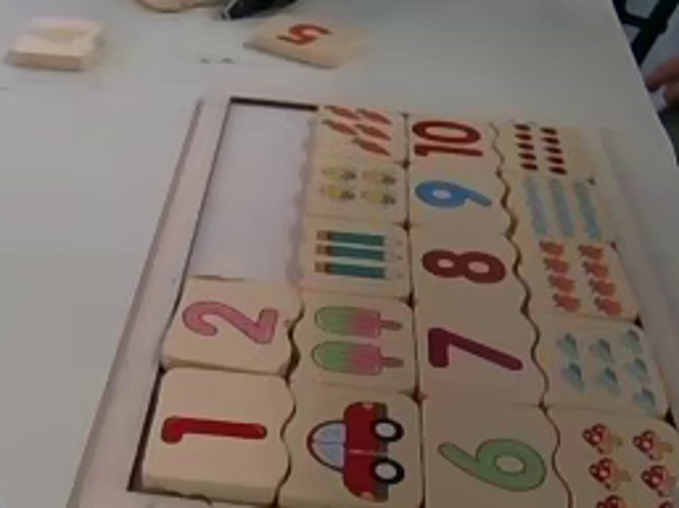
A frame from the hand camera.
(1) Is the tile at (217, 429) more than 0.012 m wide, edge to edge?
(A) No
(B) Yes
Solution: (B) Yes
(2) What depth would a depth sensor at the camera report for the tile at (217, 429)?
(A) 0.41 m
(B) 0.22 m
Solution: (B) 0.22 m
